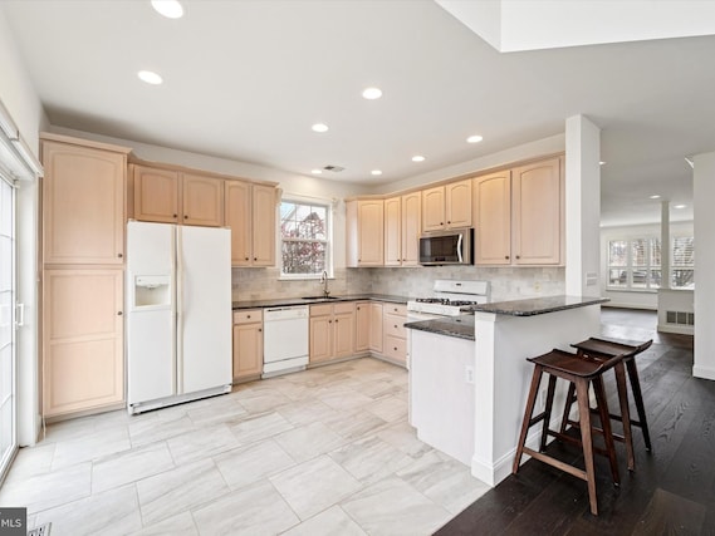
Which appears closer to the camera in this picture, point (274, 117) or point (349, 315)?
point (274, 117)

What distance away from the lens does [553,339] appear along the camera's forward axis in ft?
8.64

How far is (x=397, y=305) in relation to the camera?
4586 mm

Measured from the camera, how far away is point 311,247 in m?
5.09

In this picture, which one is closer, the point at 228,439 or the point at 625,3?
the point at 625,3

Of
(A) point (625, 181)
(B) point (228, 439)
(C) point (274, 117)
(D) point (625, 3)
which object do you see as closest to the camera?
(D) point (625, 3)

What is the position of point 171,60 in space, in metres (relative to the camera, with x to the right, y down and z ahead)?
(-1.22, -1.35, 2.14)

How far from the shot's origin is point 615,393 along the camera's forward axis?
363 centimetres

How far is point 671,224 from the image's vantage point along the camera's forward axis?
1012 cm

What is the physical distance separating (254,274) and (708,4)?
441 centimetres

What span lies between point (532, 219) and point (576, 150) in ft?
2.34

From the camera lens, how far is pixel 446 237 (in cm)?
420

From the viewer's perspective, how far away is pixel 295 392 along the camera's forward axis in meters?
3.53

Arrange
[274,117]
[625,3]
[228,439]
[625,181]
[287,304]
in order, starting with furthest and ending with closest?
1. [625,181]
2. [287,304]
3. [274,117]
4. [228,439]
5. [625,3]

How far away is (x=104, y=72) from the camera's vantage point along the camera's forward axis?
7.38ft

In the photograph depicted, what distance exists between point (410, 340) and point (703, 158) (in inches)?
167

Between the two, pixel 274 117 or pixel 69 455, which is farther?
pixel 274 117

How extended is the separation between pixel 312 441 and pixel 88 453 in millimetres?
1586

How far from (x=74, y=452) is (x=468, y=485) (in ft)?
8.86

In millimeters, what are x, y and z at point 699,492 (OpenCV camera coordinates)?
(1973, 1305, 2049)

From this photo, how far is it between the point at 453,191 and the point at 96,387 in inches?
165

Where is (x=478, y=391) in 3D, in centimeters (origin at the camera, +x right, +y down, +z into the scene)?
(75, 78, 216)

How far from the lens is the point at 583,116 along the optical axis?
300 centimetres
